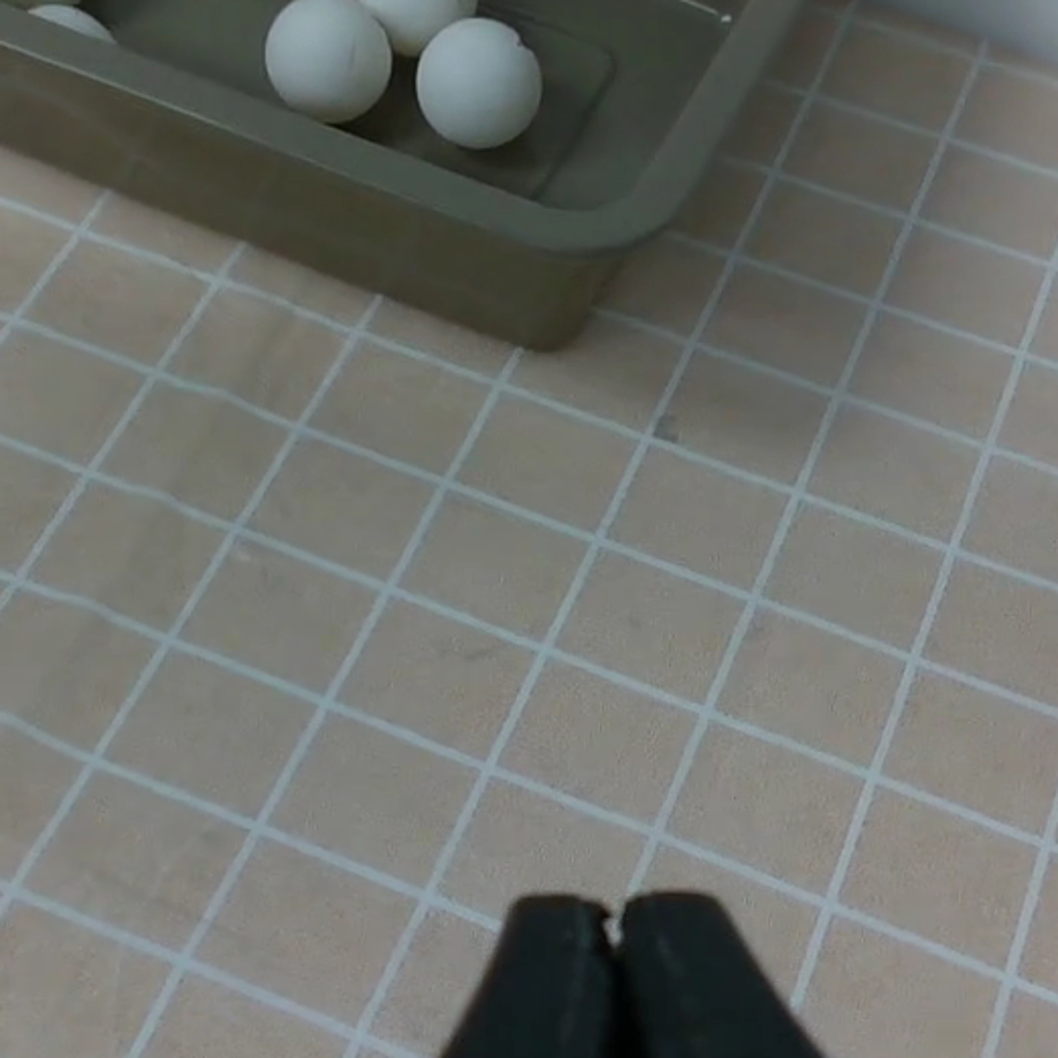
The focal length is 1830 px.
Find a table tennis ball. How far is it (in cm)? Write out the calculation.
Position in the image: (475, 71)
Edges: (478, 19), (478, 148)
Apparent size = 148 - 19 = 129 px
Physical size ≈ 4.0 cm
Depth = focal length × physical size / apparent size = 1830 × 4.0 / 129 = 56.7 cm
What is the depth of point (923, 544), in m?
0.532
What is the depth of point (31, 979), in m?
0.452
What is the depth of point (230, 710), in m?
0.492
